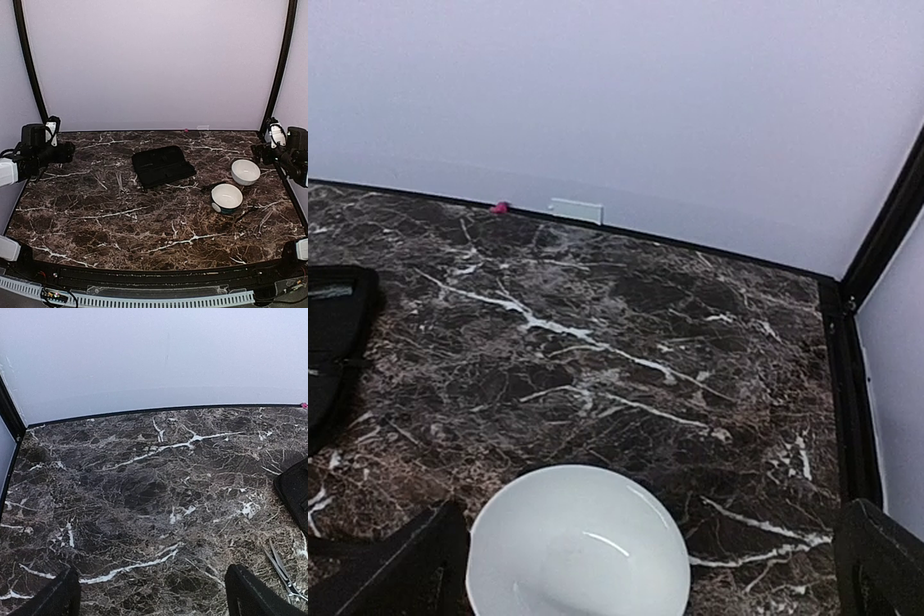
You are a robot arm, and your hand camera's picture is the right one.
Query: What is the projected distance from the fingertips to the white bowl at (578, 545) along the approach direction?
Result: Around 91 mm.
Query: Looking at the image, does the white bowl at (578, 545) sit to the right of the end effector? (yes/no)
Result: No.
